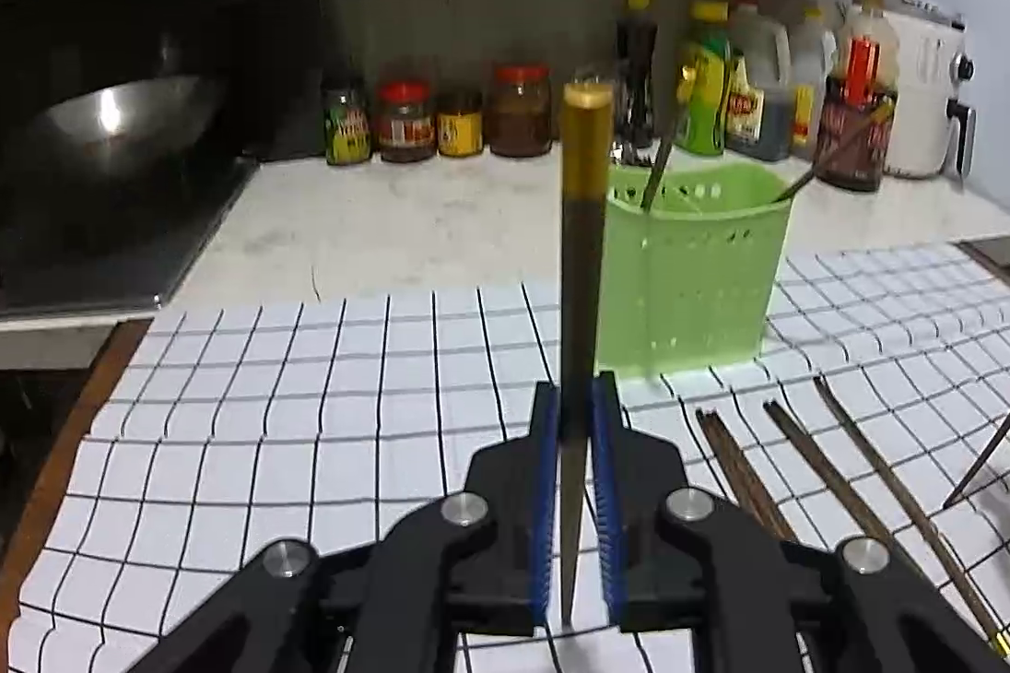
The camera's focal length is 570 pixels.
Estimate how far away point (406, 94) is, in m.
0.747
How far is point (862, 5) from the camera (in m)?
0.685
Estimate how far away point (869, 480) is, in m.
0.306
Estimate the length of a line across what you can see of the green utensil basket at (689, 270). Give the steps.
Physical size ≈ 15.1 cm
Edges: (686, 368), (701, 171)
Size in the image = sqrt((701 - 686)^2 + (368 - 171)^2) = 198 px
